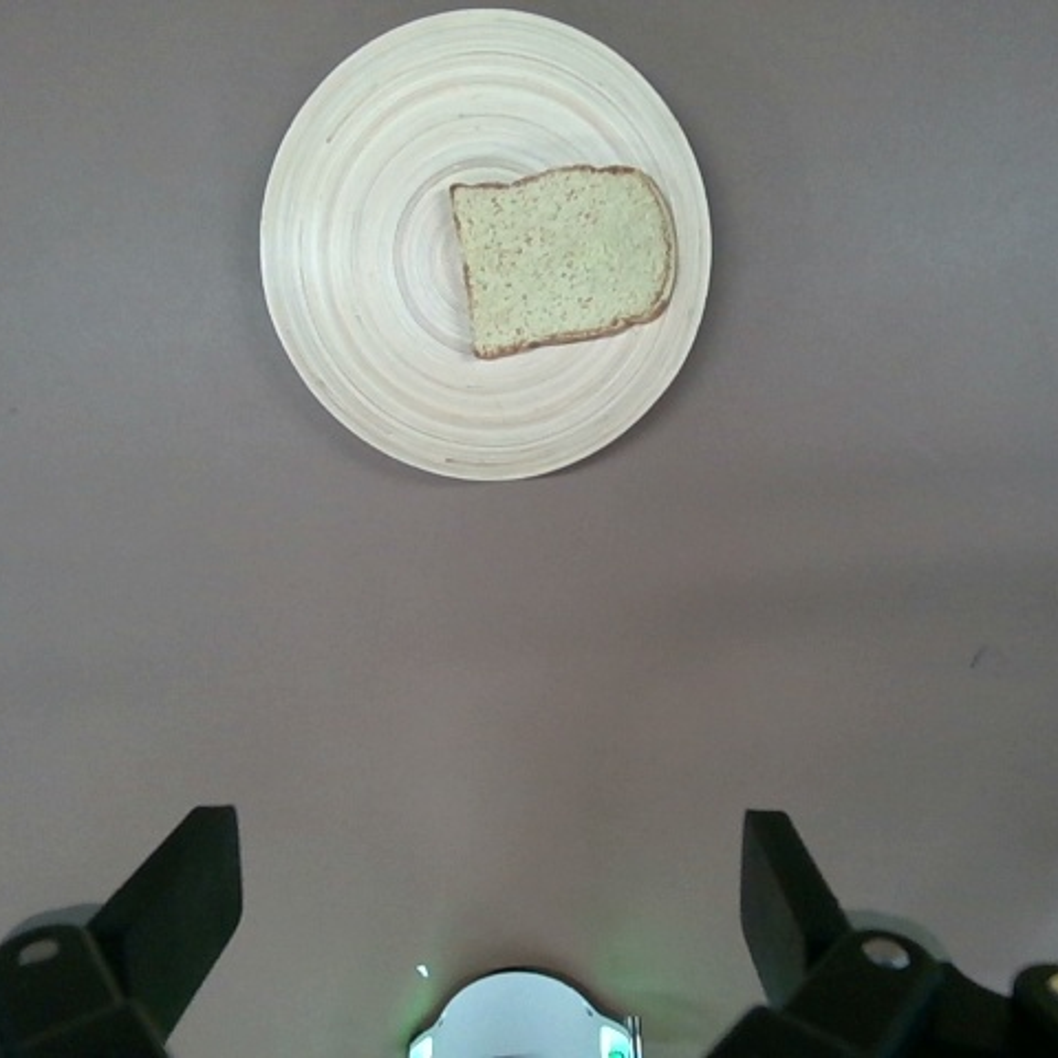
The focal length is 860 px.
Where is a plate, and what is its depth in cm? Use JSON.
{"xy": [466, 98], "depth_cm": 56.9}
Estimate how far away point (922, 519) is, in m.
0.640
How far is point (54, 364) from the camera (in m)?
0.625
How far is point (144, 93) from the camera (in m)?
0.589
